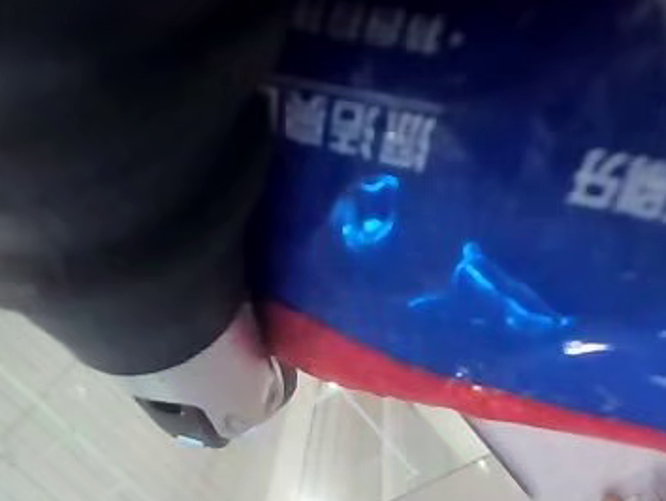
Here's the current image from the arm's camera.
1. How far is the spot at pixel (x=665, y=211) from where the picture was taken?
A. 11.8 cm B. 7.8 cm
B
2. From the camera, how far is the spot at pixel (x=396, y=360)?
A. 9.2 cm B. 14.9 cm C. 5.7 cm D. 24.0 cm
A
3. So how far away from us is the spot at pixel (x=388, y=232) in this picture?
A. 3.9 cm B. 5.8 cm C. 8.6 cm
C
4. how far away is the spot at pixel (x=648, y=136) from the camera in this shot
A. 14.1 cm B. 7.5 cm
B
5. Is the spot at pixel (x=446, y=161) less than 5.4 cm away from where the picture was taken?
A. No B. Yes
A
